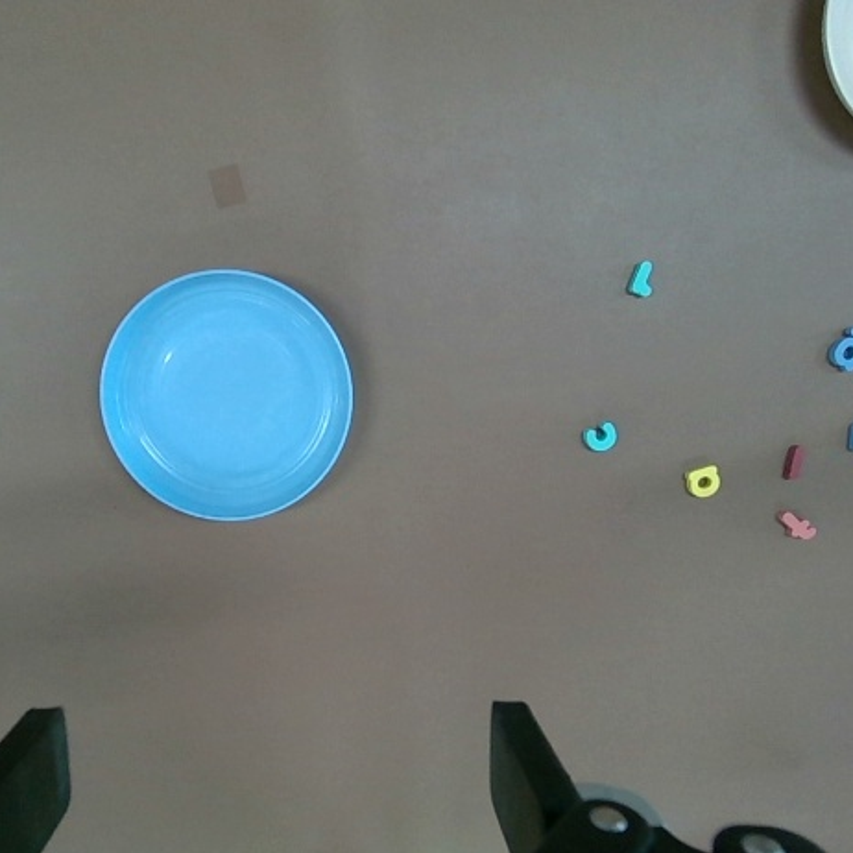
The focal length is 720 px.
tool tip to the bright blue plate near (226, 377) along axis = 42 centimeters
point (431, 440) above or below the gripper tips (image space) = above
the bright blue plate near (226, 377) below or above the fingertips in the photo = above
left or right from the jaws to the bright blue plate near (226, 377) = left
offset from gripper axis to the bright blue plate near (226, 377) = left 7 centimeters and up 8 centimeters
